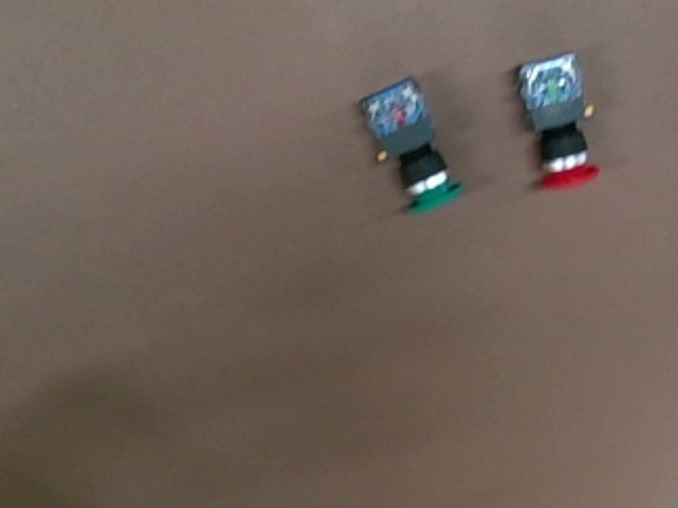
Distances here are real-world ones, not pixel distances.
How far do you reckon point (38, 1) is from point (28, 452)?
32.4 cm

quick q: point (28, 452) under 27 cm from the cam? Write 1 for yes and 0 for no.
0

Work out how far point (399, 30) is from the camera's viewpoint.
50.8 cm

